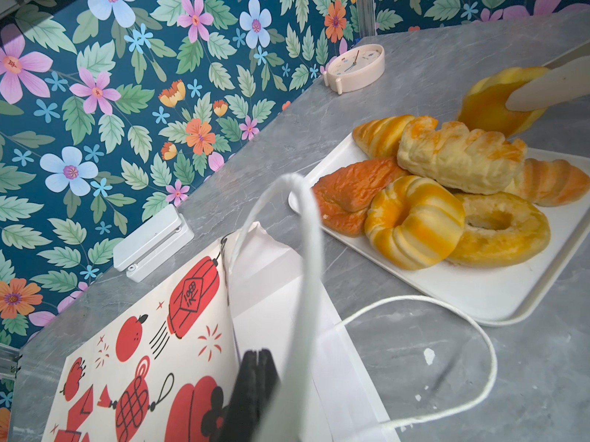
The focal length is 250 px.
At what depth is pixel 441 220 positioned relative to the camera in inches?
9.69

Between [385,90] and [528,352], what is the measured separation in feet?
1.57

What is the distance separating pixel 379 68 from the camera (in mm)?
580

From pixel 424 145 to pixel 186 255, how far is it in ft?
1.30

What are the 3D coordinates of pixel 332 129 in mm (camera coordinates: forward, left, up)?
(527, -73, 175)

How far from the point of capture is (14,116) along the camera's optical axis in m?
0.35

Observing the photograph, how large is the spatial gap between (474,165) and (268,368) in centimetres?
28.3

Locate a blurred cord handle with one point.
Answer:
[306, 267]

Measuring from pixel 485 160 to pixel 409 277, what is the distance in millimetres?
129

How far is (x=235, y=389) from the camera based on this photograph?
0.07m

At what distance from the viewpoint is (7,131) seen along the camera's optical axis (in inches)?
13.62

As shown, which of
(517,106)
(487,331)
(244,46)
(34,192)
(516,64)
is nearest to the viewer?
(487,331)

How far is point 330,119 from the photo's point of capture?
0.55 m

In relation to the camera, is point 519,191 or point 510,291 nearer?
point 510,291

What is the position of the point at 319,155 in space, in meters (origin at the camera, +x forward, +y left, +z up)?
(0.488, -0.043, 0.117)

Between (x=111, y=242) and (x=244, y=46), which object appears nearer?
(x=111, y=242)

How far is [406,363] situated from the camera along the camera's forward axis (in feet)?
0.82

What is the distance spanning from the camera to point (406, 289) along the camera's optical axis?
292mm
